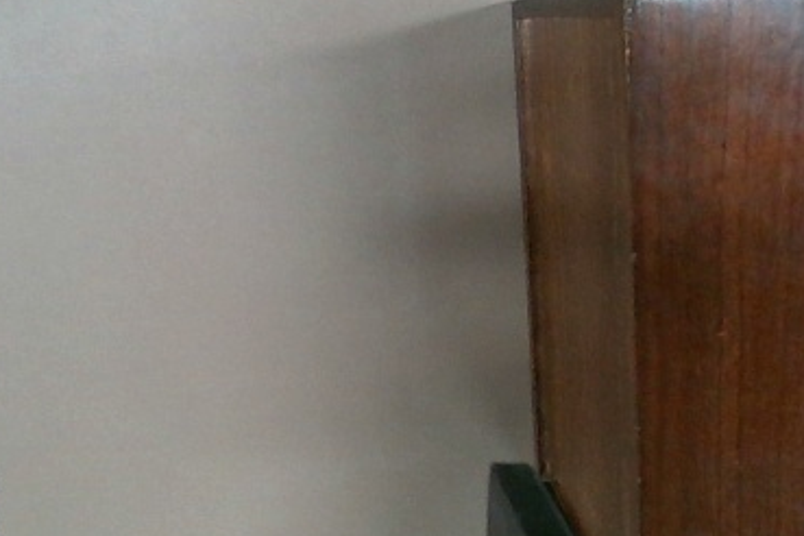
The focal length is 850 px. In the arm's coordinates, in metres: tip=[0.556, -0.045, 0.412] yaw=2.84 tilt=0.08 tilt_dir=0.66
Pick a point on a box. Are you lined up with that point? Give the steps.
Box: pixel (765, 310)
Where the gripper would land: (305, 185)
Offset right in the picture ≈ 0.206 m
Offset up in the picture ≈ -0.027 m
Picture right, in the arm's axes = (cos(yaw), sin(yaw)) = (cos(2.84), sin(2.84)) = (-0.955, 0.297)
Picture up, in the arm's axes = (-sin(yaw), cos(yaw)) = (-0.297, -0.955)
Move = offset right × picture right + offset up × picture up = 0.206 × (-0.955, 0.297) + (-0.027) × (-0.297, -0.955) = (-0.189, 0.087) m
New position = tip + move = (0.556, -0.045) + (-0.189, 0.087) = (0.367, 0.042) m
Distance to move = √((-0.189)² + 0.087²) = 0.208 m
Lined up (within 0.02 m)? 0.208 ≥ 0.02, so no
